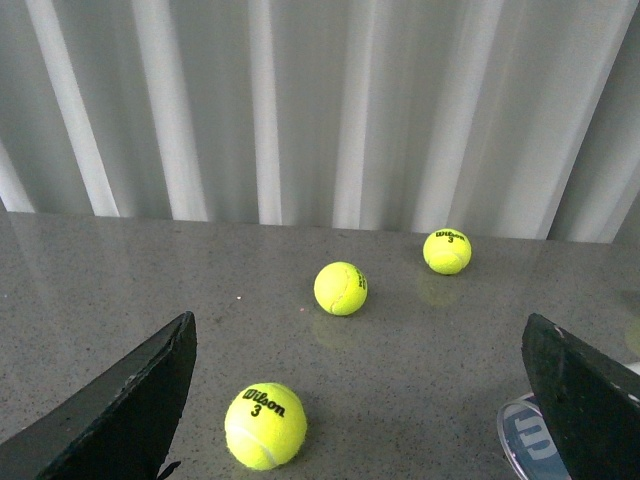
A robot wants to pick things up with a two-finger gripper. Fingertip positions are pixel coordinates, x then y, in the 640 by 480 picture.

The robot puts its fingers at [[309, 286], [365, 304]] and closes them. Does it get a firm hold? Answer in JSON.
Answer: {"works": true}

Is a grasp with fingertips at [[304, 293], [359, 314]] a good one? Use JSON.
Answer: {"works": false, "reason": "slips"}

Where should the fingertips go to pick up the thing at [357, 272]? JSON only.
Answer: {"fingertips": [[309, 291], [371, 290]]}

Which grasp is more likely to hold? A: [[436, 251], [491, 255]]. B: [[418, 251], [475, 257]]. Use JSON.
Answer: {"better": "B", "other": "finger_hits_object"}

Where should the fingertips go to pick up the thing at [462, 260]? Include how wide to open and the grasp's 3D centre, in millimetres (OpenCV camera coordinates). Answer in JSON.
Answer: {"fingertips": [[419, 251], [474, 256]], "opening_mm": 83, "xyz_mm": [193, 12, 604]}

